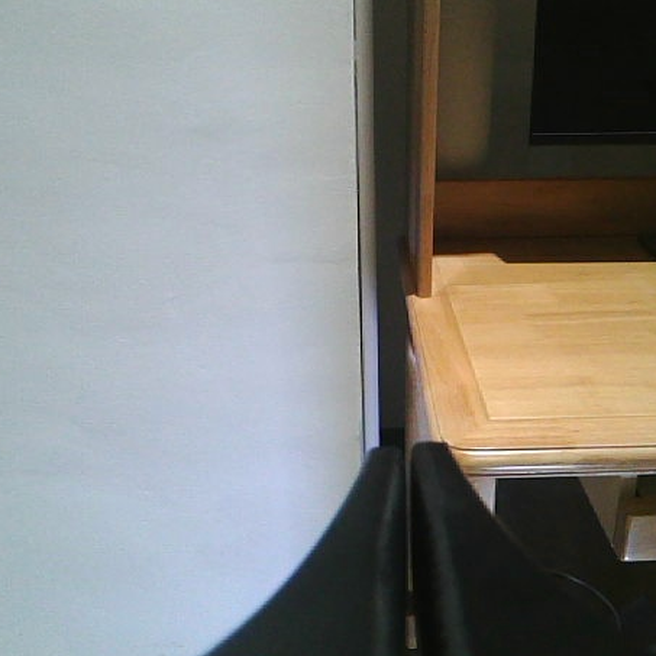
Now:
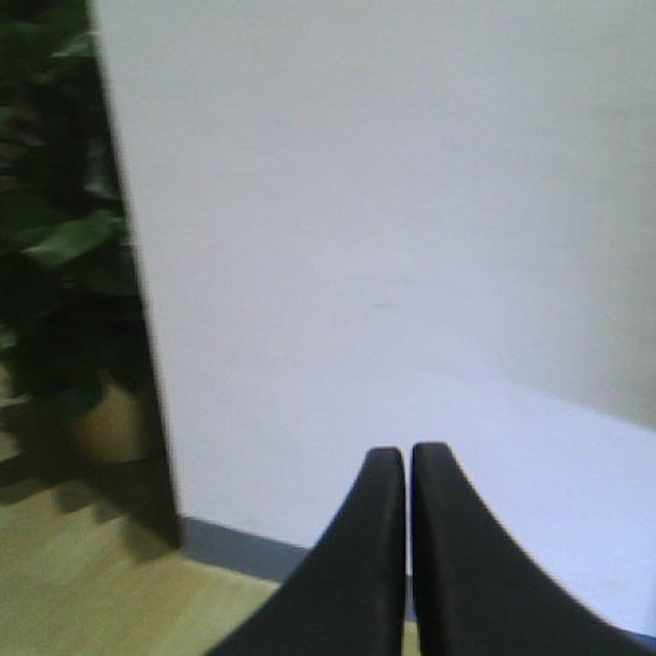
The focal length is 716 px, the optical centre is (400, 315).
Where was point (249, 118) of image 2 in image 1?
out of view
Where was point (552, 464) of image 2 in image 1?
[216, 549]
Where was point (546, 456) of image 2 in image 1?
[208, 542]
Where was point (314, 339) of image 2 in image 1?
out of view
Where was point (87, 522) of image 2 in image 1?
out of view
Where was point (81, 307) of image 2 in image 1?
out of view
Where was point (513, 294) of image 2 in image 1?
[128, 359]
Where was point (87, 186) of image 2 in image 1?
out of view
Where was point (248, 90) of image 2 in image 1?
out of view
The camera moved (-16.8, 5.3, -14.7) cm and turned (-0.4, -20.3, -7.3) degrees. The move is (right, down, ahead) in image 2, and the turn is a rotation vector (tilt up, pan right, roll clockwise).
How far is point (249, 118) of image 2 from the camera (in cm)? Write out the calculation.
Match in image 1: out of view, so can't triangulate
Estimated depth ~ 104.2 cm
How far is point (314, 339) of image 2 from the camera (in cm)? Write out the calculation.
Match in image 1: out of view, so can't triangulate
Estimated depth ~ 116.1 cm
